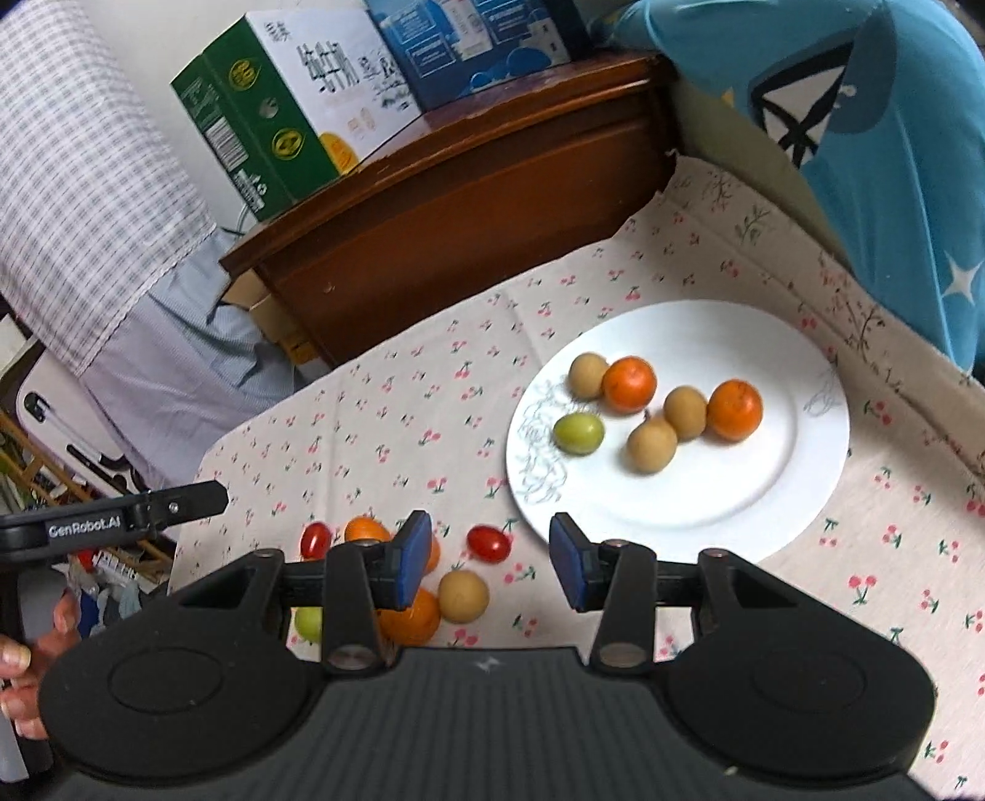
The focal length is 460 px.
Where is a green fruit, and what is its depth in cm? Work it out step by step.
Pixel: (579, 432)
Edges: (553, 433), (604, 433)
Apparent size = 604 − 553 = 51 px
Real size ≈ 2.9 cm
Depth = focal length × real size / apparent size = 460 × 2.9 / 51 = 26.2 cm
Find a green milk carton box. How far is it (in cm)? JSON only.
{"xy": [295, 95], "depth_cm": 30.7}
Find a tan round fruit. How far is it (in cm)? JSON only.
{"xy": [685, 407], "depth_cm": 23.0}
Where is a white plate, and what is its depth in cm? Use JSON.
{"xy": [747, 496], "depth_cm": 20.1}
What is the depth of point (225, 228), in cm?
76.9
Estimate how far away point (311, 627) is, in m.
0.240
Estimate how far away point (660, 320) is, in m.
0.302
